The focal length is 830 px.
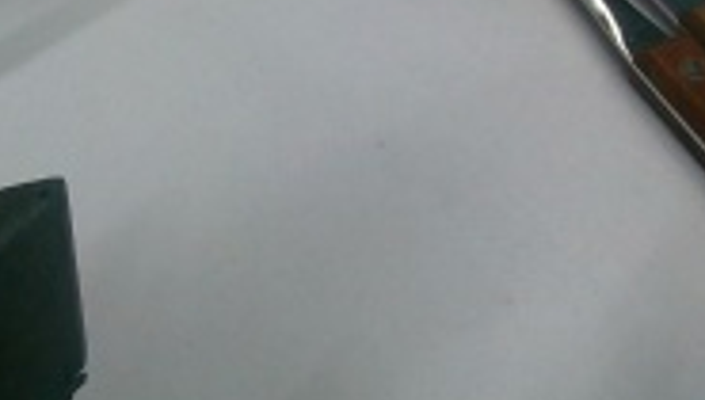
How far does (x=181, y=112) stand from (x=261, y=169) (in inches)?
0.83

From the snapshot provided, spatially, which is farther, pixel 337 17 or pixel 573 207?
pixel 337 17

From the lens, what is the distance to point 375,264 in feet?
0.478

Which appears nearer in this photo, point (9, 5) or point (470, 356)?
point (470, 356)

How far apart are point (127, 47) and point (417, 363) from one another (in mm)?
89

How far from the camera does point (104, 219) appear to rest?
0.488ft

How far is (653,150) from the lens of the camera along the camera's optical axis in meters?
0.163

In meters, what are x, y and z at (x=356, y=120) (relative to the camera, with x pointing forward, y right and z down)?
(0.164, 0.001, -0.016)

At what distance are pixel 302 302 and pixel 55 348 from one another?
5.7 cm

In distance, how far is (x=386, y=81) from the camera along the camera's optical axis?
0.560 feet

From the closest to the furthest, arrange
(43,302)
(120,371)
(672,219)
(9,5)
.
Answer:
(43,302)
(120,371)
(672,219)
(9,5)

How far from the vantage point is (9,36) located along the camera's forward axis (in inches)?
6.81

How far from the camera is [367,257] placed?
0.147 metres

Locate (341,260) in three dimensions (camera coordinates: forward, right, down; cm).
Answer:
(14.6, -0.2, 1.0)

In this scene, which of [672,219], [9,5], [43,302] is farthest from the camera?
[9,5]

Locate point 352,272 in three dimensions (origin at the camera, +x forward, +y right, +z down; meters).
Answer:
(0.145, 0.000, 0.012)

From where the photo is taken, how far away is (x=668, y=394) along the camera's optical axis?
134mm

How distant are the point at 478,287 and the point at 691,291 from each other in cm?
3.9

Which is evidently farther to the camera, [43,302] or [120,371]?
[120,371]

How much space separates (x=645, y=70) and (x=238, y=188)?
86 millimetres

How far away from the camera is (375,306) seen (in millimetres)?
141

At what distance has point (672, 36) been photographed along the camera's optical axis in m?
0.173

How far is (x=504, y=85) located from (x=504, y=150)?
0.018 metres
